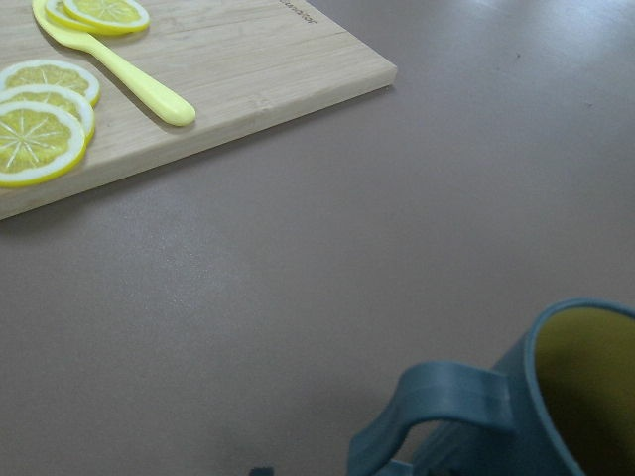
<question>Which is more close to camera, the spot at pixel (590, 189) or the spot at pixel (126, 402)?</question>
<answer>The spot at pixel (126, 402).</answer>
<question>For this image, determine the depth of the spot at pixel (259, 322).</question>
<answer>22.7 centimetres.</answer>
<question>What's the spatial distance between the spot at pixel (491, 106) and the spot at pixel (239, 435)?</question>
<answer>36.3 centimetres.</answer>
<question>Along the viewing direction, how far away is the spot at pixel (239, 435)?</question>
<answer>19.2 centimetres.</answer>
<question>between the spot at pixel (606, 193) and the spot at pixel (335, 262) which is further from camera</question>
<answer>The spot at pixel (606, 193).</answer>
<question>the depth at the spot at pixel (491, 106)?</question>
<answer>42.3 centimetres.</answer>
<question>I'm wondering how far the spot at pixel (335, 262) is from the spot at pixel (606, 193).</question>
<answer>25.2 centimetres.</answer>
